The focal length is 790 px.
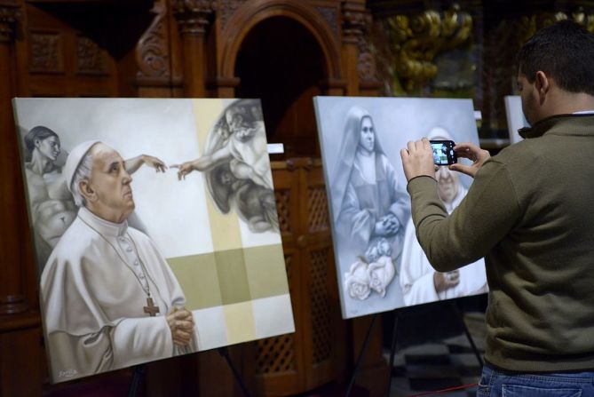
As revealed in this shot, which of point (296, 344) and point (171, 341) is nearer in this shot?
point (171, 341)

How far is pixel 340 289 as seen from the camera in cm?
346

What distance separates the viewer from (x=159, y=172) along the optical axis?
3.06 m

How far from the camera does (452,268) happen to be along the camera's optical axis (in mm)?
1872

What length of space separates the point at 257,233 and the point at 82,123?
858mm

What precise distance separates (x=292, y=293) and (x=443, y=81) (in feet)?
7.40

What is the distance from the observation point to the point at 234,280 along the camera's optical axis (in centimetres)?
315

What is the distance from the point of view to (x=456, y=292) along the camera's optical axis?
12.5ft

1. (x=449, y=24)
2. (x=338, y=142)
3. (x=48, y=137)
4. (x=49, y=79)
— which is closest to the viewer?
(x=48, y=137)

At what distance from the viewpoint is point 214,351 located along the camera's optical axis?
3781 millimetres

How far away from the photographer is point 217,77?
395 centimetres

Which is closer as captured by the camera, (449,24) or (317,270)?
(317,270)

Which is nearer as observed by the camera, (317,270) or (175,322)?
(175,322)

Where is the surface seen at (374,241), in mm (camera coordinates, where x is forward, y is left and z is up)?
(3619, -352, -194)

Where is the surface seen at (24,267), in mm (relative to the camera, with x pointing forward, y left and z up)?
(4137, 1421, -361)

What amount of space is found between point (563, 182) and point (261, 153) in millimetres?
1806

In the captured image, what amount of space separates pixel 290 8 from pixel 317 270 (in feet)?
4.60

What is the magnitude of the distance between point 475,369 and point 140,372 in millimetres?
2691

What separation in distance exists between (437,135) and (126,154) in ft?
5.38

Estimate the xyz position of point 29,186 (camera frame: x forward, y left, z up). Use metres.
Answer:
(2.74, 0.92, 0.04)

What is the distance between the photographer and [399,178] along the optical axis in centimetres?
374

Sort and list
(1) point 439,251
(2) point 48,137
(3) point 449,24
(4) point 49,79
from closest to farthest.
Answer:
(1) point 439,251 → (2) point 48,137 → (4) point 49,79 → (3) point 449,24

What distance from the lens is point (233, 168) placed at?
10.9 ft
